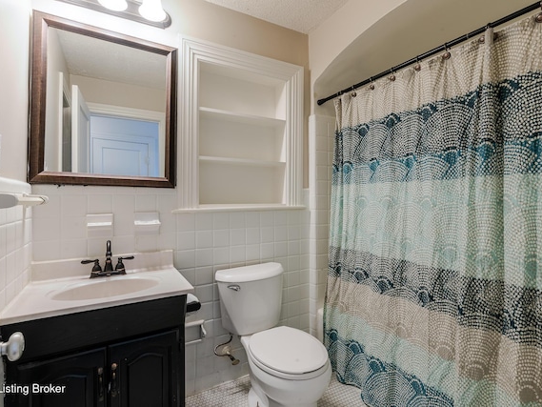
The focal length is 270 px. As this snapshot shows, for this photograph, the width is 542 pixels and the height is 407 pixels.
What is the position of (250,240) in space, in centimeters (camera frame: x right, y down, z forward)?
(-14, 25, 181)

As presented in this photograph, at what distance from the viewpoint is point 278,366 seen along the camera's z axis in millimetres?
1262

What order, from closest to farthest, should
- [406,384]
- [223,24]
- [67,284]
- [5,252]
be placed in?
[5,252]
[67,284]
[406,384]
[223,24]

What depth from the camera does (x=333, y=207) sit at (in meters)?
1.91

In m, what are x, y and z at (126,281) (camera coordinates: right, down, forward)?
(-0.72, 0.39, 1.33)

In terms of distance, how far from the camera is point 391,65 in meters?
1.99

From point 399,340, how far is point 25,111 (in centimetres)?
215

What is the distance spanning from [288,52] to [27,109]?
1.58 m

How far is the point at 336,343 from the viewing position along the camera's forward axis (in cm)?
184

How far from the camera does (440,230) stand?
4.40ft

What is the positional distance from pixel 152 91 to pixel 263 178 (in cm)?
90

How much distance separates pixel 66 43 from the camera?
134 centimetres

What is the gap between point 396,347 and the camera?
4.96 ft

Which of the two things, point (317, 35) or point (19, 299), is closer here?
point (19, 299)

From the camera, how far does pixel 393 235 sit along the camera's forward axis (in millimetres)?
1549

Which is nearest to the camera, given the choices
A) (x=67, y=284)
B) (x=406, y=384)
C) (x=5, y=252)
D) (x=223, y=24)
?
(x=5, y=252)

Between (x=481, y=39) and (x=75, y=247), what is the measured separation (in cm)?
209

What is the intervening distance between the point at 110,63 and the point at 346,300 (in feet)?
6.43

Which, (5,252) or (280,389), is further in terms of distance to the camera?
(280,389)

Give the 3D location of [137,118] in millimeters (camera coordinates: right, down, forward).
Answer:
(-733, -464, 1476)

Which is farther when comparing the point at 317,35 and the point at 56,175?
the point at 317,35

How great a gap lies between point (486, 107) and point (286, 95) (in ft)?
3.84

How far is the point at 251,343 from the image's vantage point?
56.4 inches
